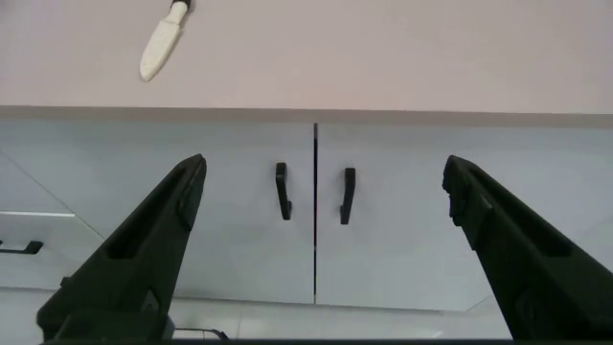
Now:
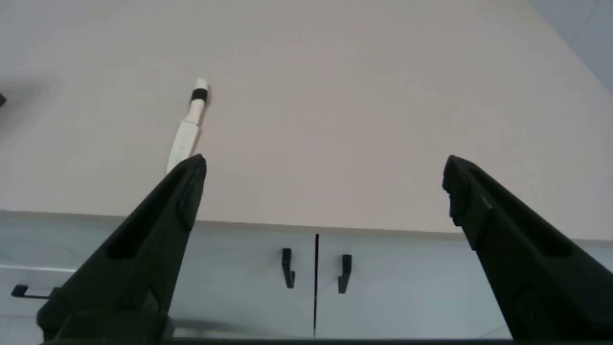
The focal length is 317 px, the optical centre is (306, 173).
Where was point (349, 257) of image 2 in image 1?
[352, 171]
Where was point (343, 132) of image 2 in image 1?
[344, 30]
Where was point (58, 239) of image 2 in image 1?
[19, 157]
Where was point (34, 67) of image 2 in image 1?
out of view
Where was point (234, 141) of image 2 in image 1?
[219, 39]
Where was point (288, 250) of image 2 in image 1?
[283, 165]
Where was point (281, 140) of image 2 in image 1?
[273, 37]
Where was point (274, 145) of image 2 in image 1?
[265, 41]
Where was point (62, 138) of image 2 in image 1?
[22, 39]
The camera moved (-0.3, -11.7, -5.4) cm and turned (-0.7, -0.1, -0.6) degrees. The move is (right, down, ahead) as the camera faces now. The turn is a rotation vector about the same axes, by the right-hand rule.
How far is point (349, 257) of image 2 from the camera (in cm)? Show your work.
Match in image 1: (352, 171)
Lens distortion: small
Corrected for the turn = (352, 171) rotated by (0.7, 0.1, 0.6) degrees = (353, 168)
Disparity in y = 168 - 257 = -89 px
Pixels from centre = 168 - 173 = -5 px
Depth = (focal length * move down - pixels from centre * move ahead) / disparity = (317 * (-11.7) - (-5) * (-5.4)) / (-89) = (-3708.9 - 27) / (-89) = -3735.9 / (-89) = 42.0 cm
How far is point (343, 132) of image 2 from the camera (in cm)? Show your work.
Match in image 1: (344, 30)
Lens distortion: small
Corrected for the turn = (344, 30) rotated by (0.7, 0.1, 0.6) degrees = (346, 26)
Disparity in y = 26 - 132 = -106 px
Pixels from centre = 26 - 173 = -147 px
Depth = (focal length * move down - pixels from centre * move ahead) / disparity = (317 * (-11.7) - (-147) * (-5.4)) / (-106) = (-3708.9 - 793.8) / (-106) = -4502.7 / (-106) = 42.5 cm
